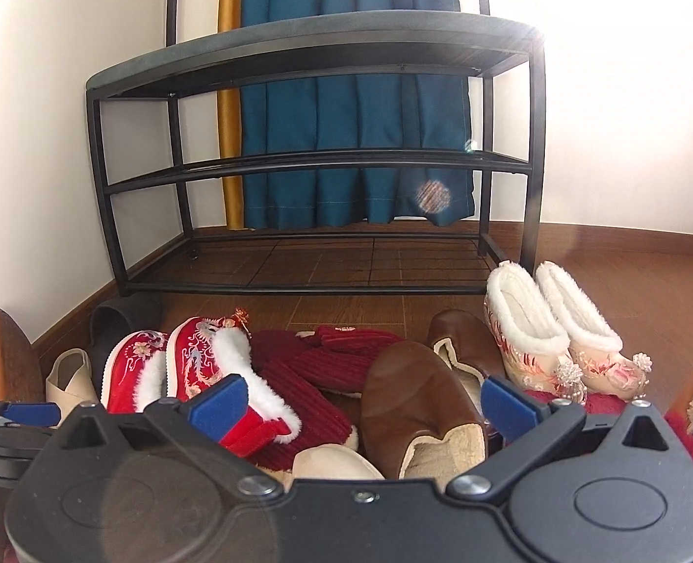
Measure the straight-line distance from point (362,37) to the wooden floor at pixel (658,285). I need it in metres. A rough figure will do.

~0.87 m

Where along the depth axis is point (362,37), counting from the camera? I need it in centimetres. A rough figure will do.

~44 cm

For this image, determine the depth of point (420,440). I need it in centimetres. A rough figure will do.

~30 cm

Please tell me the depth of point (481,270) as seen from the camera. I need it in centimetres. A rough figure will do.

~72 cm

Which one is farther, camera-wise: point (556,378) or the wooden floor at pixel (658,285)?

The wooden floor at pixel (658,285)

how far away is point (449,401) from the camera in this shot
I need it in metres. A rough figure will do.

~0.31 m

